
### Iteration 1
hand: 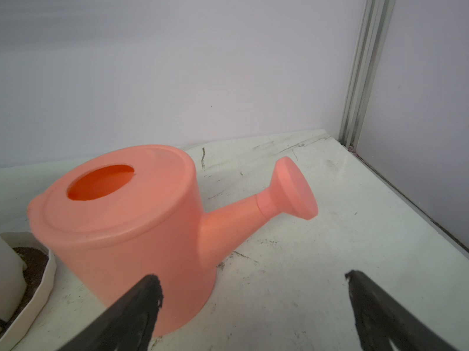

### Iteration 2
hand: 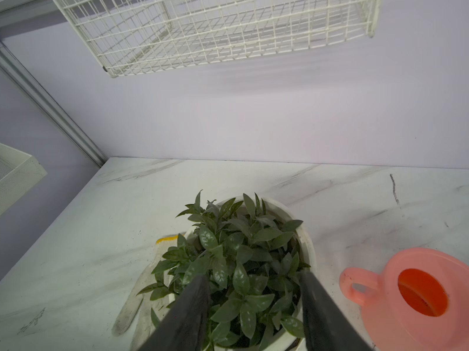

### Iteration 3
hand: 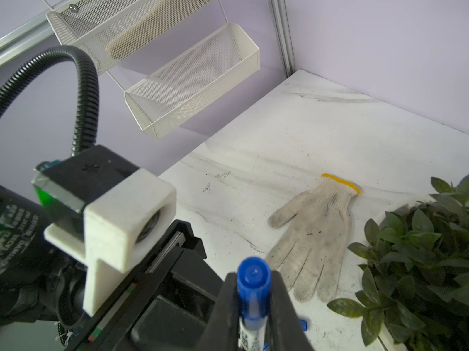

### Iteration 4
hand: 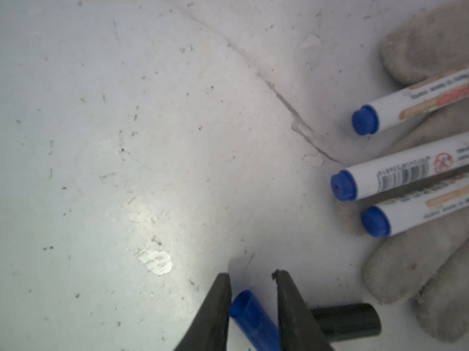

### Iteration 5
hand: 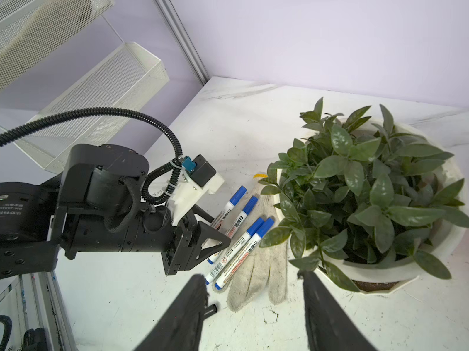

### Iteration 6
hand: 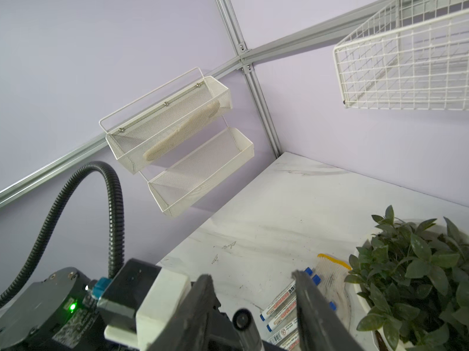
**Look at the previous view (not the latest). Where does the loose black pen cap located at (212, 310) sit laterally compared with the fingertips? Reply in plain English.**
Centering the tool tip on the loose black pen cap located at (212, 310) calls for a sideways translation of 0.059 m to the left.

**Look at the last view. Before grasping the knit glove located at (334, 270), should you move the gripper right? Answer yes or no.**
Yes.

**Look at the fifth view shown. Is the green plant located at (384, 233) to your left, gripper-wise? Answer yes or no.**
No.

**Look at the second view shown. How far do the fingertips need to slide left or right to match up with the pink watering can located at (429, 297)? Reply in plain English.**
The horizontal offset in the image from the tool tip to the pink watering can located at (429, 297) is 0.182 m to the right.

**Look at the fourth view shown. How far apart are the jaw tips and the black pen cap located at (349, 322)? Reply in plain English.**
The black pen cap located at (349, 322) sits 0.052 m from the gripper's fingertips.

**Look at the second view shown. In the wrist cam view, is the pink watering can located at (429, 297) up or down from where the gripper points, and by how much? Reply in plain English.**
In tool coordinates, the vertical delta from the gripper's pointing axis to the pink watering can located at (429, 297) is 0.110 m down.

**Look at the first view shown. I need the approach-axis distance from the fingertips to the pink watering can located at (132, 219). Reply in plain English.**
The pink watering can located at (132, 219) lies ahead of the gripper tips, along the gripper axis, by 0.021 m.

